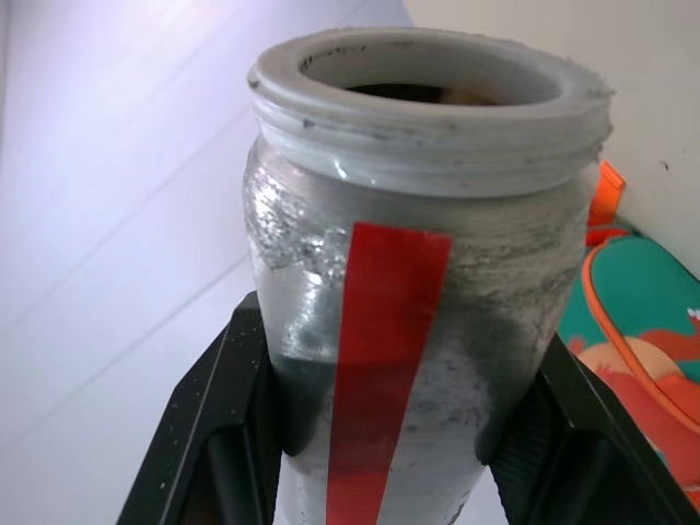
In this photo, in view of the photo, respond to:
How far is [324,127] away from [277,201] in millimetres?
12

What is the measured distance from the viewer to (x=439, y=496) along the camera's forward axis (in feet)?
0.256

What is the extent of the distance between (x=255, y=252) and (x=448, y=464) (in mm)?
46

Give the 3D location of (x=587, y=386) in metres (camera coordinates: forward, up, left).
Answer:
(0.064, -0.019, -0.035)

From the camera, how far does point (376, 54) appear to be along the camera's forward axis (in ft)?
0.208

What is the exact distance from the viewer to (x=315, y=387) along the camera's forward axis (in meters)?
0.061

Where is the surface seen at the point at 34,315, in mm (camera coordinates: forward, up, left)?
(852, -109, 632)

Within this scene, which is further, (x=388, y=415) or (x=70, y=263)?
(x=70, y=263)

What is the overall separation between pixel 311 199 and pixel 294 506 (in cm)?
6.7

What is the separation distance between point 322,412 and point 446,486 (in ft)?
0.099

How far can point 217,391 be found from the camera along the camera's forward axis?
61 mm

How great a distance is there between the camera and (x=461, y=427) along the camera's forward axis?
2.50 inches

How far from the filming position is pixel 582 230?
5.8 cm

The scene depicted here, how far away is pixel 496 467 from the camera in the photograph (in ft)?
0.259

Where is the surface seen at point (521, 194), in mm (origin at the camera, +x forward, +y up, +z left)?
(53, 8, -20)

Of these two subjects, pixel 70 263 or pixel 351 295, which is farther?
pixel 70 263

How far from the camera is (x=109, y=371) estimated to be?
79.3 cm

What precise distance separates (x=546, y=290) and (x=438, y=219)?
1.8 cm

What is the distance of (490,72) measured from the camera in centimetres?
6.3
